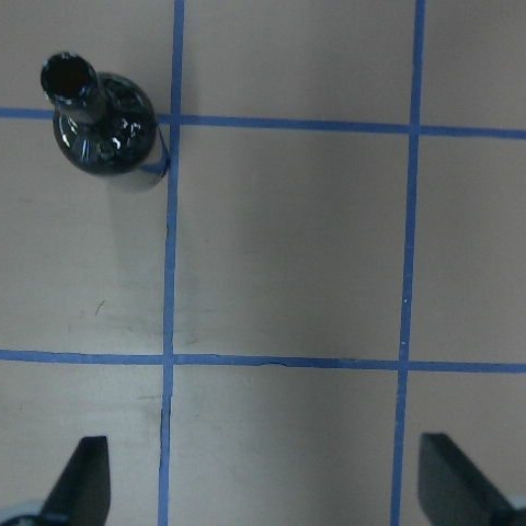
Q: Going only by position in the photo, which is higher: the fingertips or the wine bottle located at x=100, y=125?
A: the wine bottle located at x=100, y=125
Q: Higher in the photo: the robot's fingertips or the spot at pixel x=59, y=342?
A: the spot at pixel x=59, y=342
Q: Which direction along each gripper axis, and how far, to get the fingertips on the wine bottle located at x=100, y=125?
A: left 0.088 meters, then up 0.127 meters, then forward 0.168 meters
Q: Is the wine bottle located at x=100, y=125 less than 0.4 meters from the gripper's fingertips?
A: yes
